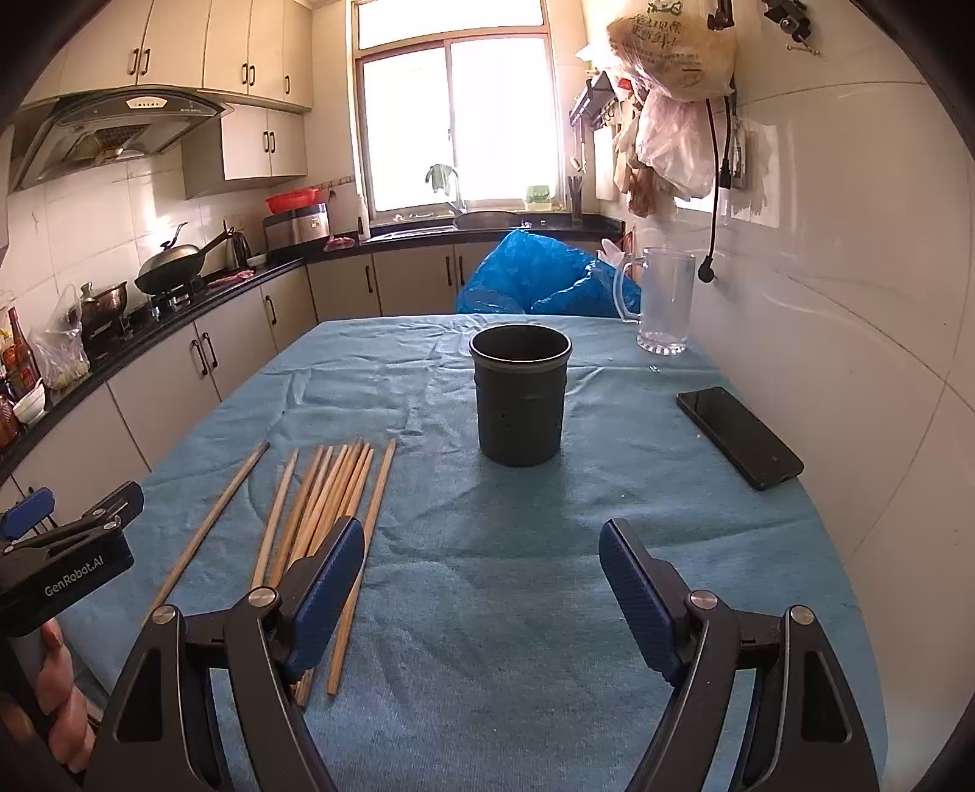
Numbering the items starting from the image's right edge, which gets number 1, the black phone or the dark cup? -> the black phone
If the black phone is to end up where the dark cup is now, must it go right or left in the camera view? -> left
